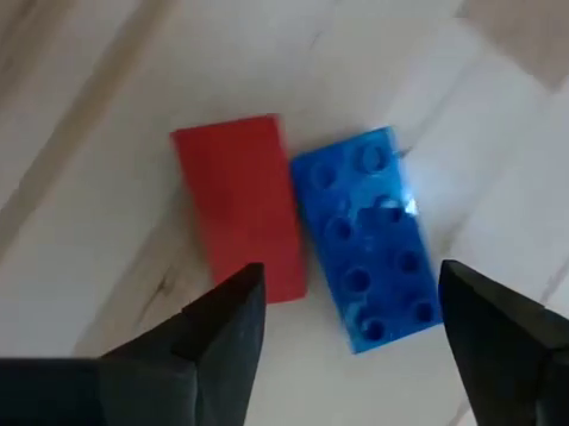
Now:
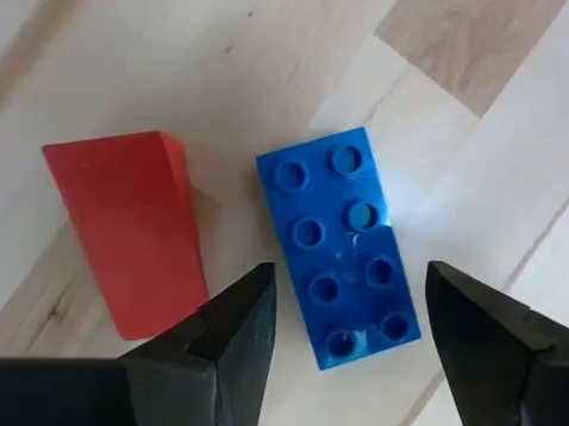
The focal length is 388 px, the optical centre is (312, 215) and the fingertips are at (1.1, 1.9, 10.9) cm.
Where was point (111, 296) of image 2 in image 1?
[218, 274]
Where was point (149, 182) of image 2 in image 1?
[262, 162]
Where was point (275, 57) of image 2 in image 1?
[357, 45]
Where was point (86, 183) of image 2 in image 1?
[208, 164]
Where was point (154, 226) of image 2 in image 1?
[264, 204]
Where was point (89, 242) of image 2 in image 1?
[205, 222]
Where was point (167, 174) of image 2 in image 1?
[278, 154]
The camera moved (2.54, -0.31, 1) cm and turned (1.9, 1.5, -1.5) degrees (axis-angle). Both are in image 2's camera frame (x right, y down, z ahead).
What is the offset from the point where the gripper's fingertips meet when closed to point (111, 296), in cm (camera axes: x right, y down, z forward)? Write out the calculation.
Match in image 1: (218, 274)
Lens distortion: small
Without the rotation = (218, 274) rotated by (-1.9, -1.5, 1.5) degrees = (205, 285)
Parallax in x = 205 - 111 = 94 px
Pixels from centre = 205 - 312 = -107 px
Depth = (focal length × move right - pixels from centre × move ahead) / parallax = (388 × 2.54 - (-107) × 1) / 94 = (985.52 - (-107)) / 94 = 1092.52 / 94 = 11.6 cm
Right of the camera = (x - centre x) × depth / focal length = (111 - 312) × 11.6 / 388 = -6.0 cm
Down from the camera = (y - centre y) × depth / focal length = (296 - 215) × 11.6 / 388 = 2.4 cm
Offset = (right, down, depth) - fingertips = (-6.0, 2.4, 11.6) - (1.1, 1.9, 10.9) = (-7.1, 0.5, 0.7) cm
Would closing now pinch that exact spot? no
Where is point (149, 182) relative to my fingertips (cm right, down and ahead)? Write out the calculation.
Match in image 1: (262, 162)
Lens distortion: small
Without the rotation = (262, 162) rotated by (-1.9, -1.5, 1.5) degrees = (253, 173)
Parallax in x = 253 - 149 = 104 px
Pixels from centre = 253 - 312 = -59 px
Depth = (focal length × move right - pixels from centre × move ahead) / parallax = (388 × 2.54 - (-59) × 1) / 104 = (985.52 - (-59)) / 104 = 1044.52 / 104 = 10.0 cm
Right of the camera = (x - centre x) × depth / focal length = (149 - 312) × 10.0 / 388 = -4.2 cm
Down from the camera = (y - centre y) × depth / focal length = (182 - 215) × 10.0 / 388 = -0.9 cm
Offset = (right, down, depth) - fingertips = (-4.2, -0.9, 10.0) - (1.1, 1.9, 10.9) = (-5.3, -2.8, -0.9) cm
Would closing now pinch that exact spot? no
